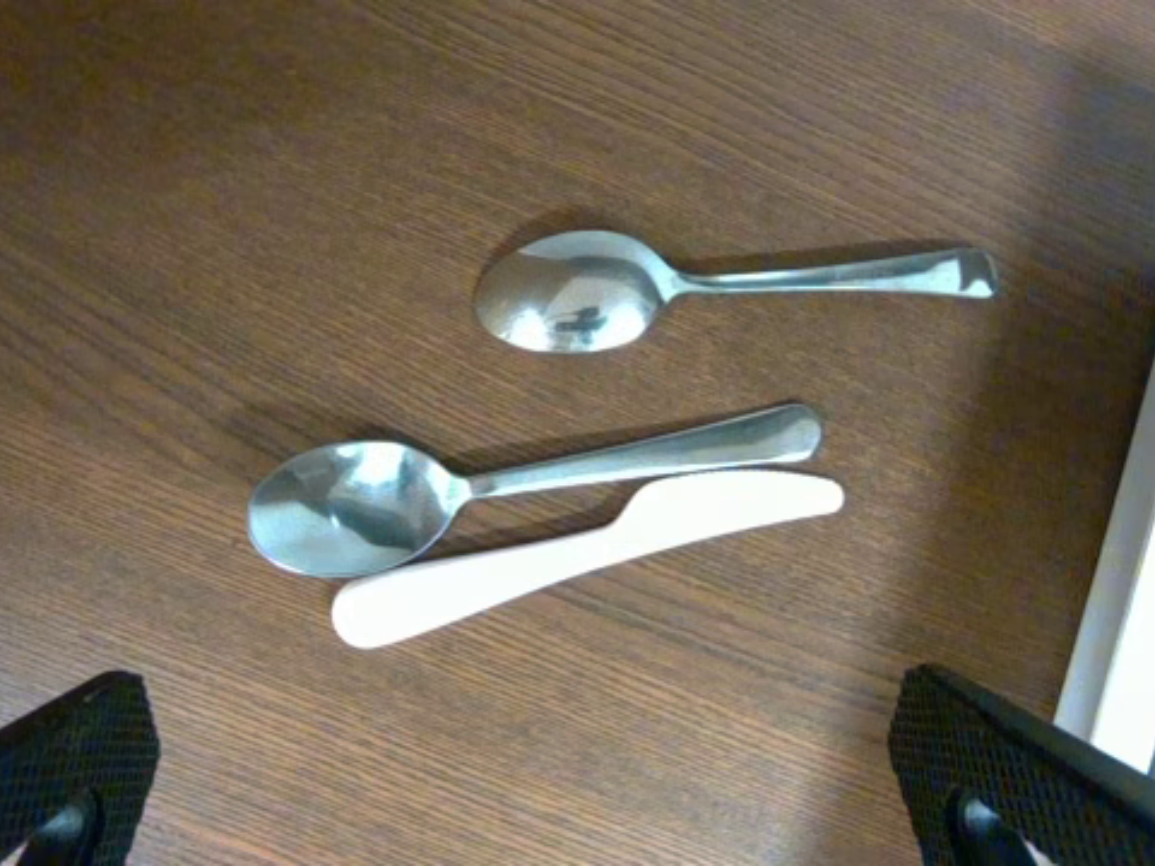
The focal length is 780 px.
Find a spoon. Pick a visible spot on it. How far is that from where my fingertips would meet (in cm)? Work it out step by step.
Where the fingertips would meet: pixel (522, 711), depth ≈ 9.5 cm
Spoon: pixel (571, 297), depth ≈ 26.5 cm
Ahead = object depth − fingertip depth = 26.5 − 9.5 = 17.0 cm
Right of the fingertips ≈ 1.5 cm
Down from the fingertips ≈ -8.0 cm
Distance = √(ahead² + right² + down²) = √(17.0² + 1.5² + (-8.0)²) = 18.8 cm
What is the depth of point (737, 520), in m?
0.263
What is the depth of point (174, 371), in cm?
25.4
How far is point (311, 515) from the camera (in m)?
0.238
